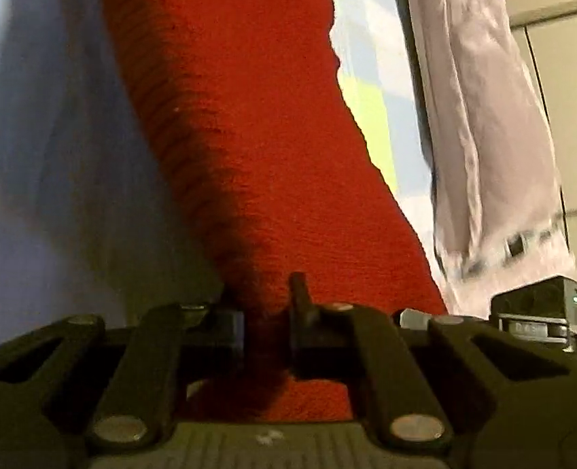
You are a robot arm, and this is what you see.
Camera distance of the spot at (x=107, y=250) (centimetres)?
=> 18.8
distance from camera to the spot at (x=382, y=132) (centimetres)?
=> 56.4
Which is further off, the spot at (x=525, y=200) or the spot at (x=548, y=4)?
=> spot at (x=548, y=4)
